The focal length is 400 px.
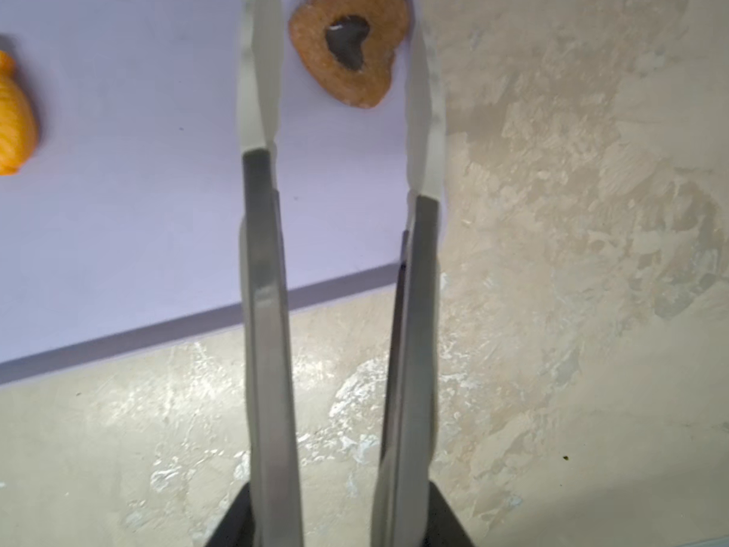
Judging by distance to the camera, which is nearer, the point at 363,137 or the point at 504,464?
the point at 363,137

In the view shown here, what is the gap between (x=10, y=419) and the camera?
211 mm

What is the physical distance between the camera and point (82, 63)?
0.18 m

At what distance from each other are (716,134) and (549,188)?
0.321ft

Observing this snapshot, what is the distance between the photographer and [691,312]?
0.26 meters

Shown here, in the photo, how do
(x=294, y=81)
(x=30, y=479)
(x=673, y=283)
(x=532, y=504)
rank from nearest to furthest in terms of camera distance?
(x=294, y=81)
(x=30, y=479)
(x=673, y=283)
(x=532, y=504)

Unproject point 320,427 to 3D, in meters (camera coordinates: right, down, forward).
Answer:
(-0.027, 0.086, 0.240)

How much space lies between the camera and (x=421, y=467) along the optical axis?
8.6 cm

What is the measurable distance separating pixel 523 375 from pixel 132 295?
22.9cm

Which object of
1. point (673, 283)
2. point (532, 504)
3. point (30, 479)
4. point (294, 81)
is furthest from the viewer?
point (532, 504)

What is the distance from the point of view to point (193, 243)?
0.20m

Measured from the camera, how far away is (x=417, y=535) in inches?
3.13

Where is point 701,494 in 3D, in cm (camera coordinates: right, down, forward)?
(23.5, 14.4, 29.5)

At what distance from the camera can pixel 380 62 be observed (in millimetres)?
189

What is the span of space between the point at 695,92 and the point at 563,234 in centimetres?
9.6

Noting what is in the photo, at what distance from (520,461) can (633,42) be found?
0.23 metres

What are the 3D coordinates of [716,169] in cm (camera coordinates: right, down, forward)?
(19.7, -5.4, 24.1)

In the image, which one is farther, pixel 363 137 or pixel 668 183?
pixel 668 183

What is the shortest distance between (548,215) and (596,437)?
0.14m

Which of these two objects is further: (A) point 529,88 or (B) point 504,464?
(B) point 504,464

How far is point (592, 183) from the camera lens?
23.2 centimetres

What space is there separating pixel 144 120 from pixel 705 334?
1.127 feet

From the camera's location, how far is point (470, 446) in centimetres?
25.8
